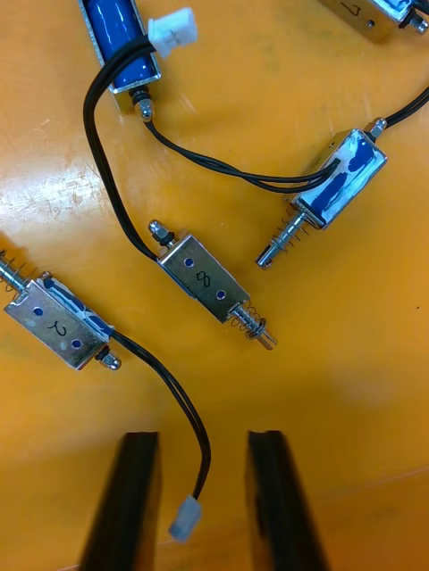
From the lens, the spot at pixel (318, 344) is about 0.136 metres away.
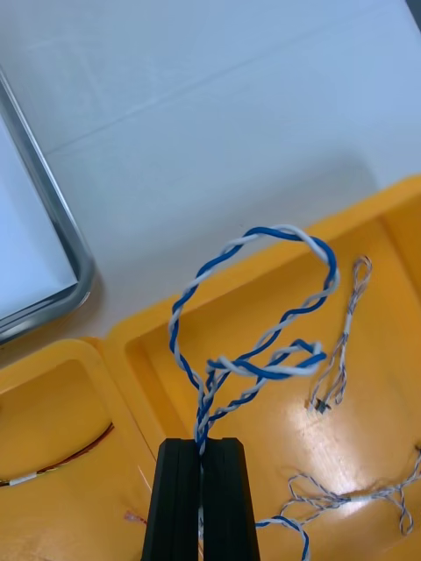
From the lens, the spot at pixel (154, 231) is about 0.327 metres away.
